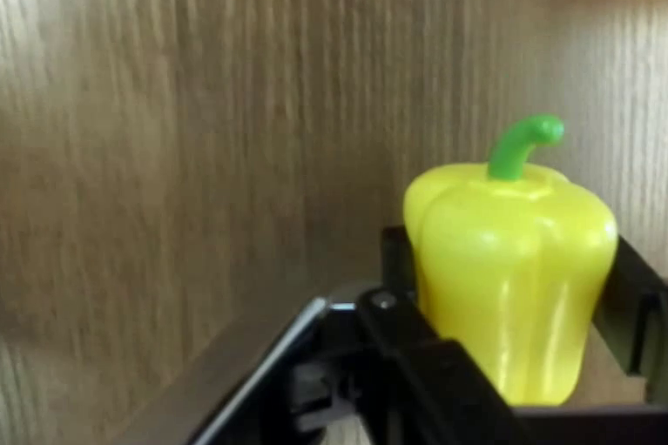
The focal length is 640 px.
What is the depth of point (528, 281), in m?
0.146
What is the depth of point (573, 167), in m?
0.209
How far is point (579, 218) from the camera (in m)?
0.149
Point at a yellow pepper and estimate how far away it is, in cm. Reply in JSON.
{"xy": [511, 229], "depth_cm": 14.5}
